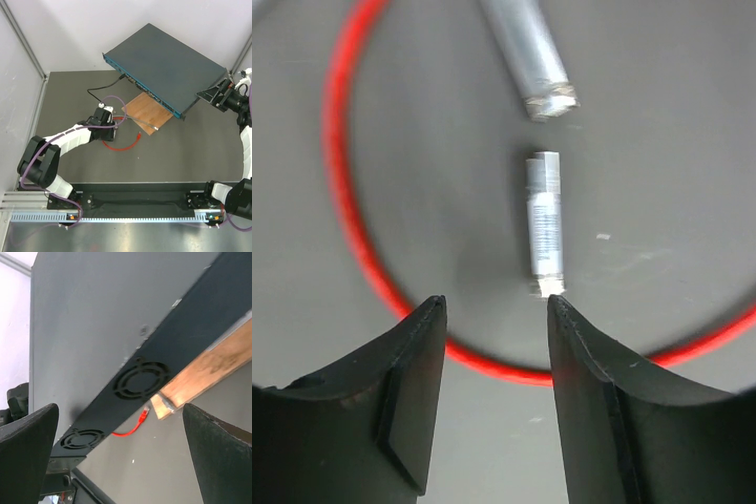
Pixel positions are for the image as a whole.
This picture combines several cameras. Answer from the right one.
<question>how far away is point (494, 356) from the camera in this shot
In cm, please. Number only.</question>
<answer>18.0</answer>
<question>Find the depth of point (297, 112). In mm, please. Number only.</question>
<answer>140</answer>
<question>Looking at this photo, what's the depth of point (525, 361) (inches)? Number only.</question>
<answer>7.2</answer>
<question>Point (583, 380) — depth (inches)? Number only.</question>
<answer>3.4</answer>
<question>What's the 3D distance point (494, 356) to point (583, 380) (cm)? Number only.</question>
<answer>9.7</answer>
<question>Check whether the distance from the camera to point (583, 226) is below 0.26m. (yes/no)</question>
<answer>Yes.</answer>
